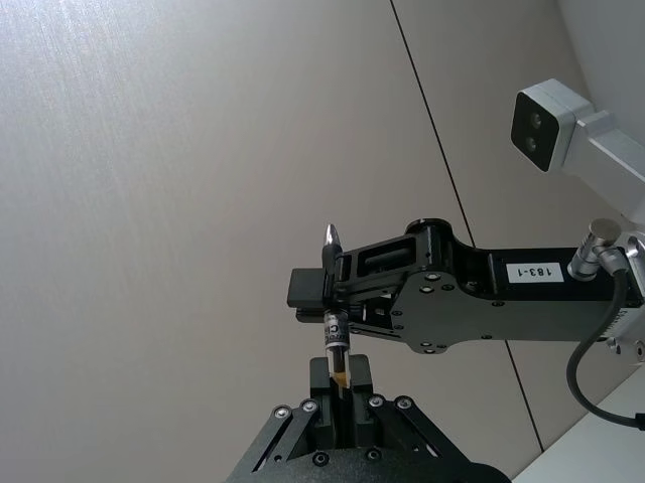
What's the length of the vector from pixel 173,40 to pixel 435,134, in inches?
13.6 inches
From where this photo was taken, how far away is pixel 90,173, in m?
0.354 metres
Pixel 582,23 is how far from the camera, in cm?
71.1 centimetres
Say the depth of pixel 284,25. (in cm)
46.9 centimetres
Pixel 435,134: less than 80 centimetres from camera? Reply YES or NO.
YES
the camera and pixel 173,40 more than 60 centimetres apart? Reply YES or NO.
NO
